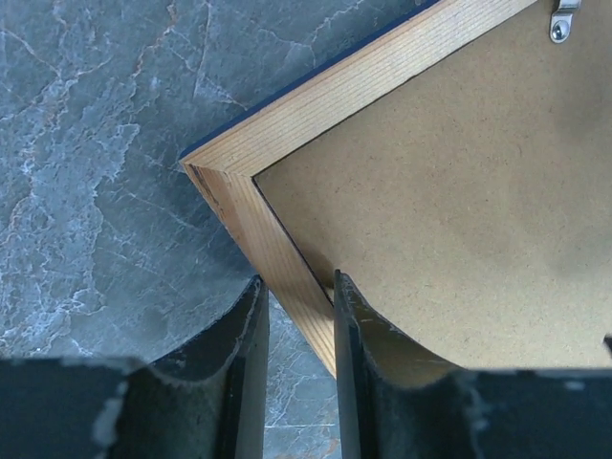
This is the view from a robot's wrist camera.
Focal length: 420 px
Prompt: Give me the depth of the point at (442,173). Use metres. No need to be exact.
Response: About 0.15 m.

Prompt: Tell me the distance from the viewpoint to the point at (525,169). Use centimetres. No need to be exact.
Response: About 16 cm.

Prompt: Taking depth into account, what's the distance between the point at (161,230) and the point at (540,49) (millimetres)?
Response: About 145 mm.

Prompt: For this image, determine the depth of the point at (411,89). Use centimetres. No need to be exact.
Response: About 14 cm.

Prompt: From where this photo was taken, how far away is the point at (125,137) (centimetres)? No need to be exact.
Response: About 13 cm.

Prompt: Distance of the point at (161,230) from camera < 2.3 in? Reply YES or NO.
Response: NO.

